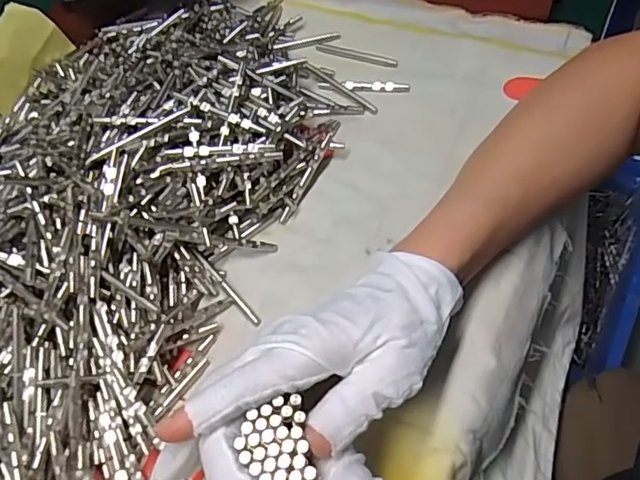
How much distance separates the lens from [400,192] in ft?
1.17

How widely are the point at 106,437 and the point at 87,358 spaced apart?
0.144 ft

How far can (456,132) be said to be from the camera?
0.37 meters

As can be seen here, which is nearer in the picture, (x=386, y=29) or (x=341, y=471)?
(x=341, y=471)

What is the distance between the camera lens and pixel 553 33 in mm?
413

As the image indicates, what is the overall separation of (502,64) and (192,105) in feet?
0.75

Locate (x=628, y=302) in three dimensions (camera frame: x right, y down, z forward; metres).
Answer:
(0.425, 0.086, 0.752)

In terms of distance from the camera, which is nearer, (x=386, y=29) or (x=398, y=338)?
(x=398, y=338)

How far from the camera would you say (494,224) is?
0.941 ft

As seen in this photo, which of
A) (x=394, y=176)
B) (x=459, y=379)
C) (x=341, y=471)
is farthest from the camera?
(x=394, y=176)

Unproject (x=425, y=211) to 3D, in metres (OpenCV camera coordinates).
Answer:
(0.067, -0.018, 0.345)

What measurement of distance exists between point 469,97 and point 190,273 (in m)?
0.23

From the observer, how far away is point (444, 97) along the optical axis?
393 millimetres

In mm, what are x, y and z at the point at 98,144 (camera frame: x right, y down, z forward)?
(-140, -61, 342)

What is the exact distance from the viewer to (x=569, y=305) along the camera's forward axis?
408 mm

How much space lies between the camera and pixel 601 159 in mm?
301

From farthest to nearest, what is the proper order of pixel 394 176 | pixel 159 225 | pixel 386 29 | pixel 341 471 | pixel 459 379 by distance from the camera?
pixel 386 29 > pixel 394 176 > pixel 159 225 > pixel 459 379 > pixel 341 471

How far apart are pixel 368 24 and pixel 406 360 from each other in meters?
0.31

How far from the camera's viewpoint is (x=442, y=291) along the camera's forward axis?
26.9cm

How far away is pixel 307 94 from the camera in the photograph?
1.310ft

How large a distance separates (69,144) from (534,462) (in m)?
0.36

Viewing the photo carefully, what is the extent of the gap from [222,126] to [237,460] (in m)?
0.21

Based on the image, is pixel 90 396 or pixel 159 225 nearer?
pixel 90 396
